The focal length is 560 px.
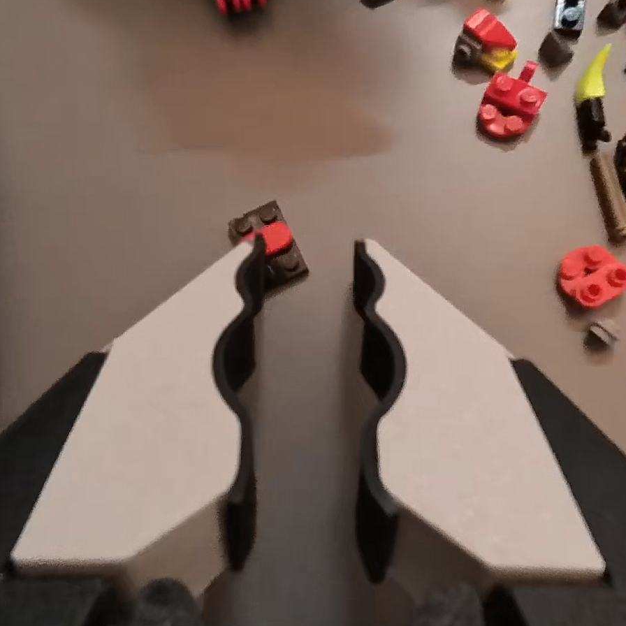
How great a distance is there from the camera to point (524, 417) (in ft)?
0.272

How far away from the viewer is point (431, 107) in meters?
0.170

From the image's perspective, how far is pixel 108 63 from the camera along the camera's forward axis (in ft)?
0.617

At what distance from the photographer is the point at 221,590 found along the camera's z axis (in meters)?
0.148

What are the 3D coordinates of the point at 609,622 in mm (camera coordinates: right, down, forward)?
(31, 32, 59)

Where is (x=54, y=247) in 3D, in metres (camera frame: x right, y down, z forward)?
(-0.081, -0.021, 0.176)

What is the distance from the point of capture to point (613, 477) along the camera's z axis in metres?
0.074

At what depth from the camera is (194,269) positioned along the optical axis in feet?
0.554

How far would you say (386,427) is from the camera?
0.266 ft

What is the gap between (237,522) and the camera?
0.241 ft

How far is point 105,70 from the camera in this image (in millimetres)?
188
